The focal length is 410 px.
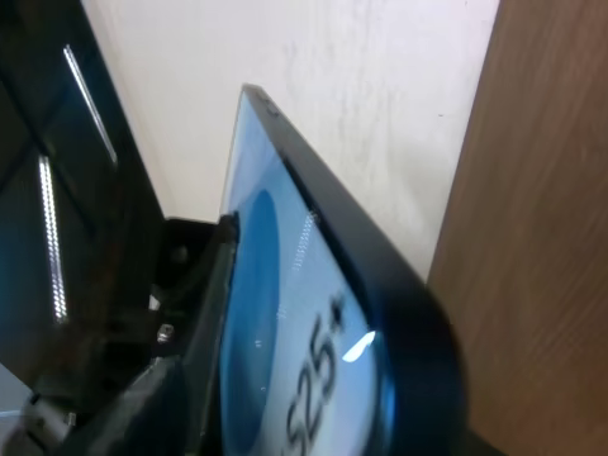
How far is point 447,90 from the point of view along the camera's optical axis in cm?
45.2

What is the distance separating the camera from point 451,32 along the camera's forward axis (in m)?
0.407

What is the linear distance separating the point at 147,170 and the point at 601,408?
1.604 feet

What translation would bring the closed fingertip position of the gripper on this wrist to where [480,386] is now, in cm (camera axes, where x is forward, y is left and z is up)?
(44.0, -23.0, -16.8)

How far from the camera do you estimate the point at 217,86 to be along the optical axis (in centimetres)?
41.7

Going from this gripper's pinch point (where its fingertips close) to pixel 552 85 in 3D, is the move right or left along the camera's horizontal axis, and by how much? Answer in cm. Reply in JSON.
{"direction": "right", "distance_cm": 20.5}

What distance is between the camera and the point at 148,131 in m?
0.441

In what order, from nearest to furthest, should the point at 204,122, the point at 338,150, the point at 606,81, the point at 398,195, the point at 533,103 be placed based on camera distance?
1. the point at 606,81
2. the point at 533,103
3. the point at 204,122
4. the point at 338,150
5. the point at 398,195

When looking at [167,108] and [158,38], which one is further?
[167,108]

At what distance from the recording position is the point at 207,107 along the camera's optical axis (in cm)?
43.1

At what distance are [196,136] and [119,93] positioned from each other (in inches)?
3.51

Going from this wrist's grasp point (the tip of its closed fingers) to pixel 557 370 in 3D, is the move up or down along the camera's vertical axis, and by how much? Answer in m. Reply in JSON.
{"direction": "down", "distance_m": 0.091}

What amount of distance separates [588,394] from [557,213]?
146mm

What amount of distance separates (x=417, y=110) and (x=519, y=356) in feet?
0.926

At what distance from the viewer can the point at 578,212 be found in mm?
327

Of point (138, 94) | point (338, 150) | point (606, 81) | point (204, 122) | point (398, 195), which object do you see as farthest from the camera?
point (398, 195)

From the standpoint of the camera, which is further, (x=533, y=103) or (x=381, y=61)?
(x=381, y=61)

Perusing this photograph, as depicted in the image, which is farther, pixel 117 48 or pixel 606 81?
pixel 117 48

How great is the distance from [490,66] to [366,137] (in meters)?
0.143

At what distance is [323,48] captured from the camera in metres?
0.403

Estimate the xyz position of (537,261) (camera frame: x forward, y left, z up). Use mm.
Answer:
(386, -213, -31)

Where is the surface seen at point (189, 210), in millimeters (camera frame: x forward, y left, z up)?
(527, 149, 22)

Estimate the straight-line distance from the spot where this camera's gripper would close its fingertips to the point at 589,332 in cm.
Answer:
33.0

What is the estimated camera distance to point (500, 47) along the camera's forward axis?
0.404 metres

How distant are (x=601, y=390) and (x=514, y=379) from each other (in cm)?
12.9

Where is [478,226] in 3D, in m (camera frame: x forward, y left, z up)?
(0.493, -0.204, 0.002)

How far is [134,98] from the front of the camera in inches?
16.34
